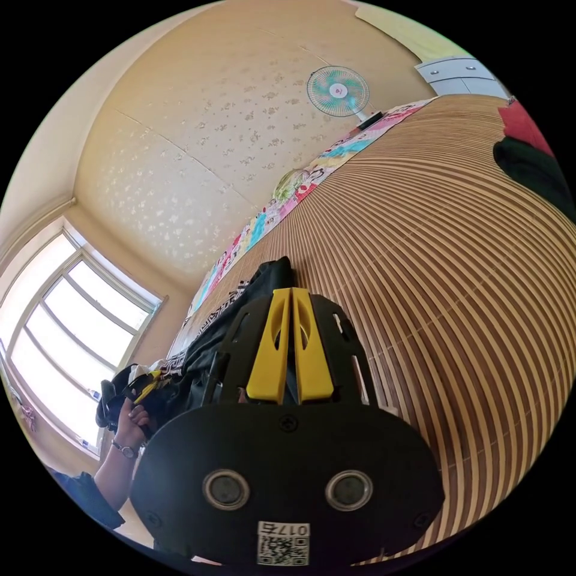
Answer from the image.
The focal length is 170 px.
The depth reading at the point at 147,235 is 144.8 centimeters.
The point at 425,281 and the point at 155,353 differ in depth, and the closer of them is the point at 425,281.
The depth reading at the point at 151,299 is 165.8 centimeters.
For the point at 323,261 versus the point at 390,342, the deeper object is the point at 323,261.
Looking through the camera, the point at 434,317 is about 10.2 centimeters away.
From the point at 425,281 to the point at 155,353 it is 196.4 centimeters.
